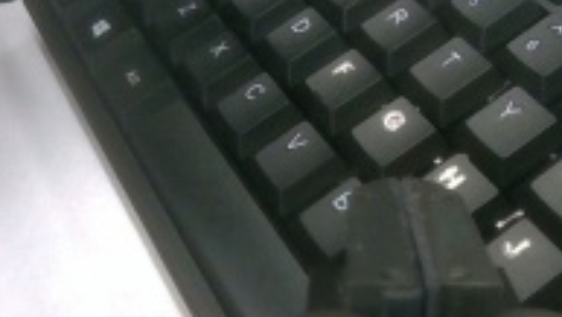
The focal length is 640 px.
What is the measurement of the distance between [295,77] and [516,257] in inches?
2.64

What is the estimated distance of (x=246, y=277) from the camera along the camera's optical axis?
0.125 metres

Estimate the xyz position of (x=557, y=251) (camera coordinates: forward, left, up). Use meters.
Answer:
(0.107, -0.049, -0.016)

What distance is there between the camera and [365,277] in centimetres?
7.5

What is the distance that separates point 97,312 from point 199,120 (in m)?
0.051

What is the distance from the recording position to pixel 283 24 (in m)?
0.156

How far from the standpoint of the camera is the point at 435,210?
9.0cm

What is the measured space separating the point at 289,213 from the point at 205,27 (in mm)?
61

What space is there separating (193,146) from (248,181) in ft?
0.053

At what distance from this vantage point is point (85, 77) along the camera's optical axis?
174 millimetres

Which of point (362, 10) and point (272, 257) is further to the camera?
point (362, 10)

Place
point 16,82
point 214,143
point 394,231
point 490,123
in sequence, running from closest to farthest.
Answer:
point 394,231
point 490,123
point 214,143
point 16,82

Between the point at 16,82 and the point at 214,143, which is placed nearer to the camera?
the point at 214,143

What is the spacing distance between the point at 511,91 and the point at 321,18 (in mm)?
50

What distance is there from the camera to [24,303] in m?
0.158

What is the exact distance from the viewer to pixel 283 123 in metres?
0.143

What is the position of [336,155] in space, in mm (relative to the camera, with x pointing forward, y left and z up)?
(132, -12, 1)

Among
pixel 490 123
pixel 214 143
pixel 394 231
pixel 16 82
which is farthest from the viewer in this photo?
pixel 16 82

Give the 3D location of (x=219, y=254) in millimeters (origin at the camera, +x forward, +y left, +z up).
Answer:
(130, 12, -20)

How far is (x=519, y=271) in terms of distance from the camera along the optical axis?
107mm

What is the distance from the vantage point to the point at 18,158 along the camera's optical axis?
0.608 feet

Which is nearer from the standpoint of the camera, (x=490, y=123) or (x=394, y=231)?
(x=394, y=231)

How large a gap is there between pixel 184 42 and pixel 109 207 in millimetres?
47
